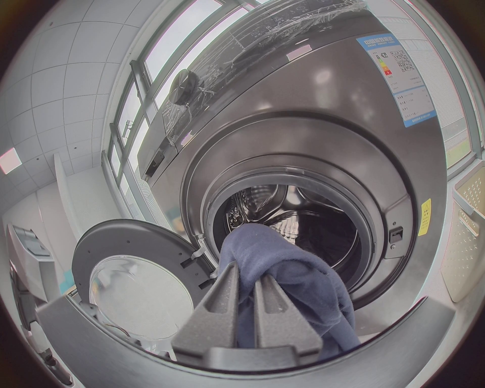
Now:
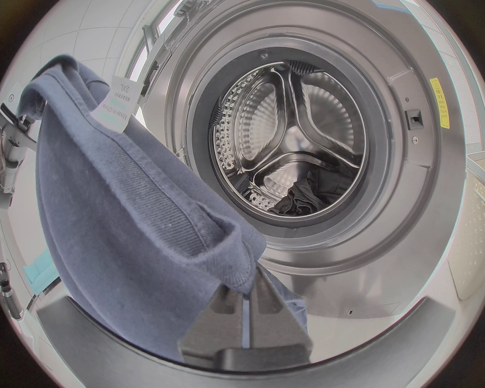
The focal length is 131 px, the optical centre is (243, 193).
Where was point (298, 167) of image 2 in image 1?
[298, 218]
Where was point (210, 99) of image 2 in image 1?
[226, 201]
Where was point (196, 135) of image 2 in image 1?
[216, 228]
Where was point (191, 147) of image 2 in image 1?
[214, 239]
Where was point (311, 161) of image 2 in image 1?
[309, 214]
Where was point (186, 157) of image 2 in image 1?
[206, 239]
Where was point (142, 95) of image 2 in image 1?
[149, 175]
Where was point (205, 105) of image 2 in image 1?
[222, 206]
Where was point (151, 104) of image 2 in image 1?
[162, 189]
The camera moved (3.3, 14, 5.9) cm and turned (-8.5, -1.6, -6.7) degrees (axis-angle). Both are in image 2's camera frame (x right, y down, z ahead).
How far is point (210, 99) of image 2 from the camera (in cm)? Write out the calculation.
In image 1: (226, 201)
Lens distortion: too large to triangulate
Depth by eye ≈ 19.7 cm
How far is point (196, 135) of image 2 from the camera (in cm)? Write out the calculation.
In image 1: (216, 228)
Lens distortion: too large to triangulate
Depth by eye ≈ 23.0 cm
